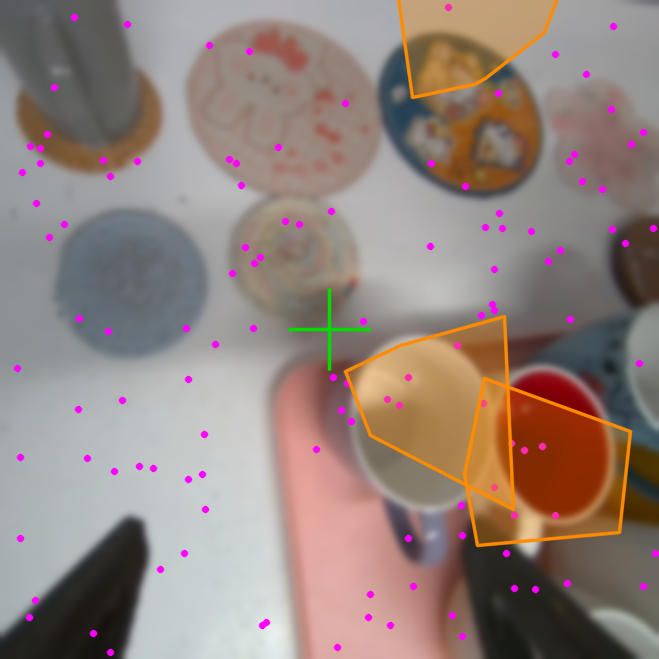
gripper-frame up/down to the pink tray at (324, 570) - 171 mm down
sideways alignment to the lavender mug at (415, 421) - 87 mm to the right
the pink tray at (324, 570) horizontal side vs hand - Right
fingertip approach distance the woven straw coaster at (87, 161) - 252 mm
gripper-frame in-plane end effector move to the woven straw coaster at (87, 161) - 169 mm to the left, 62 mm up
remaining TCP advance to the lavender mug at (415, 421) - 158 mm
